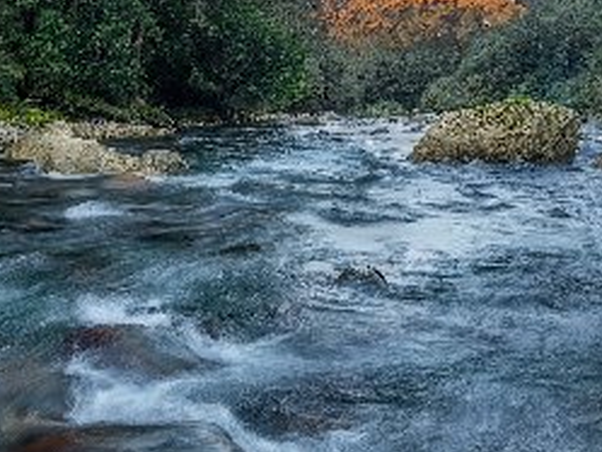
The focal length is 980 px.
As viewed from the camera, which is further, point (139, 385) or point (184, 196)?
point (184, 196)

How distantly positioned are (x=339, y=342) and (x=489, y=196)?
820cm

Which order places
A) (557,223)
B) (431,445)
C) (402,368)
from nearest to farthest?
1. (431,445)
2. (402,368)
3. (557,223)

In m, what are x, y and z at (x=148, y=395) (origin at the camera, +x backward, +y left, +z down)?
(-4.80, 0.75, 0.84)

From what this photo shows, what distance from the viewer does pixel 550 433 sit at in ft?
15.2

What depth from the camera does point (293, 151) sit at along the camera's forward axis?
21.9 meters

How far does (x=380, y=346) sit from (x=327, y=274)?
2037 mm

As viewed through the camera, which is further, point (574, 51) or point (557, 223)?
point (574, 51)

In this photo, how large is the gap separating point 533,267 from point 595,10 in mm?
58268

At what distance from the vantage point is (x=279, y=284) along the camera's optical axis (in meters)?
7.53

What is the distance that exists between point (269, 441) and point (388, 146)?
800 inches

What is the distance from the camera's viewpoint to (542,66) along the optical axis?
235 ft

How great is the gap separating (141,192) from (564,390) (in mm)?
8519

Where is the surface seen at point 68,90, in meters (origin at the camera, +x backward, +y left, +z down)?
(-30.33, 7.33, -4.29)

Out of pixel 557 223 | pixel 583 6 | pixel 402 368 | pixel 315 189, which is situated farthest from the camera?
pixel 583 6

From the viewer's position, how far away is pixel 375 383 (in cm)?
526

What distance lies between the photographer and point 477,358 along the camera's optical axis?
5778 millimetres

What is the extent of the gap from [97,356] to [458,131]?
1465 centimetres

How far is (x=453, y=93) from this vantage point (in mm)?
76126

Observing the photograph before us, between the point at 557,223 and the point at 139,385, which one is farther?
the point at 557,223

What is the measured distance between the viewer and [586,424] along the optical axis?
476 cm

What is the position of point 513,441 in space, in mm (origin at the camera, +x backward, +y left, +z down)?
(-4526, -935, 958)

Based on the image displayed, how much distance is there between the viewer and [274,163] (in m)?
18.6
